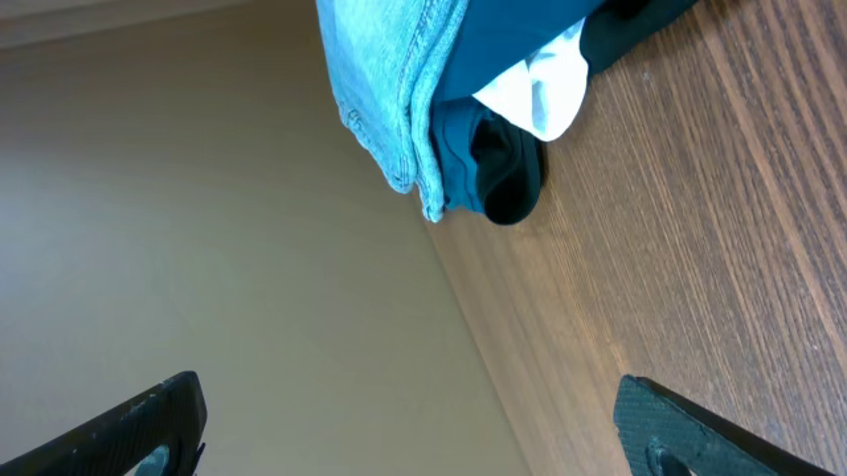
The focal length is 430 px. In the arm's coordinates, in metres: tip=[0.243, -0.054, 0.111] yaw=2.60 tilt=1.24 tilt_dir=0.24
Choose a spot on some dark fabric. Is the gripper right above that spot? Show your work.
Dark fabric: at (625, 20)
Going straight down, the gripper lands at: (824, 191)
Error right in the image ≈ -0.075 m
Error up in the image ≈ 0.001 m
Image right, in the arm's axes = (cos(yaw), sin(yaw)) = (cos(2.60), sin(2.60)) = (-0.857, 0.516)
Image up, in the arm's axes = (-sin(yaw), cos(yaw)) = (-0.516, -0.857)
Move = error right × image right + error up × image up = -0.075 × (-0.857, 0.516) + 0.001 × (-0.516, -0.857) = (0.064, -0.040) m
New position = tip + move = (0.243, -0.054) + (0.064, -0.040) = (0.307, -0.094) m
Distance to move = √(0.064² + (-0.040)²) = 0.075 m
Lined up (within 0.02 m)? 0.075 ≥ 0.02, so no
